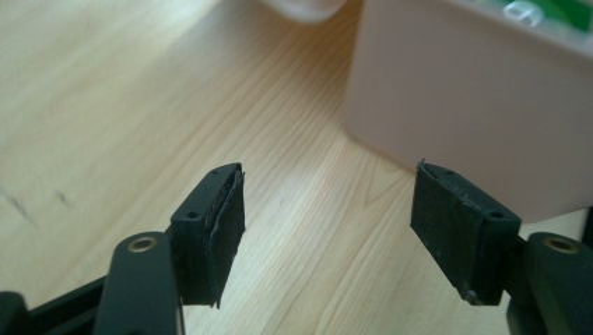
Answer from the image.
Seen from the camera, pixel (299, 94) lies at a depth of 24.2 cm.
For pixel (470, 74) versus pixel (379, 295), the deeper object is pixel (379, 295).
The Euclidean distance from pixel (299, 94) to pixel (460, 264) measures 18.9 cm.
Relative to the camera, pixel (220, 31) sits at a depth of 26.9 cm.
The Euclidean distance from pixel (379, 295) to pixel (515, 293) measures 12.3 cm.
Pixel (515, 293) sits 6.8 cm from the camera.
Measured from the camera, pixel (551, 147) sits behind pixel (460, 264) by 6.1 cm.
